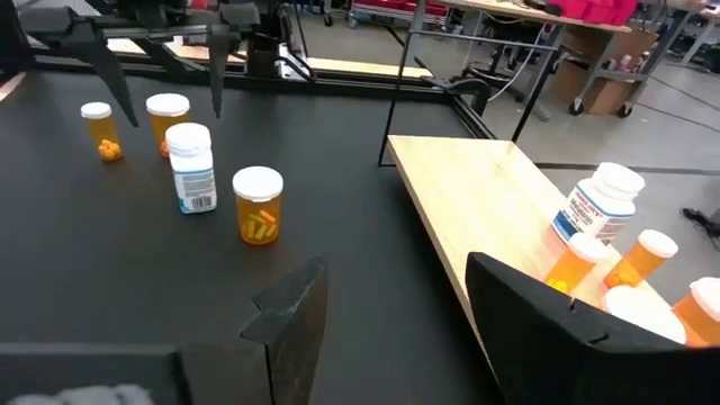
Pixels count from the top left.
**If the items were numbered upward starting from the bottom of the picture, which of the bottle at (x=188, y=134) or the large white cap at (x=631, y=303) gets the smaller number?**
the large white cap

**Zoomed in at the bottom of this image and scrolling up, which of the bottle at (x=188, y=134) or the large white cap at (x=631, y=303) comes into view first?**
the large white cap

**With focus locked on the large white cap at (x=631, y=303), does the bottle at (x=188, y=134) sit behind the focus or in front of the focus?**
behind the focus

